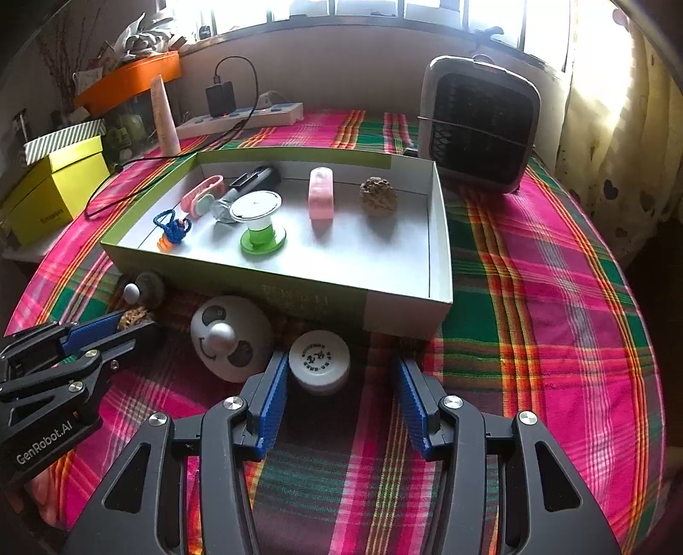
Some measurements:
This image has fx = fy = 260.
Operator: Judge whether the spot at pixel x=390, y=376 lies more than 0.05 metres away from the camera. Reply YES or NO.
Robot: YES
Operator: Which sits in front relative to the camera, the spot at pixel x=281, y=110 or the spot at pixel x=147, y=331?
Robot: The spot at pixel x=147, y=331
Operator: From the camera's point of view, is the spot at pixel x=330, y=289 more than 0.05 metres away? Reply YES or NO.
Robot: YES
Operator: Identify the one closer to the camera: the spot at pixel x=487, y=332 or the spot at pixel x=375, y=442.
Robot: The spot at pixel x=375, y=442
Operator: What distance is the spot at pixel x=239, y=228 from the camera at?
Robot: 0.190 metres
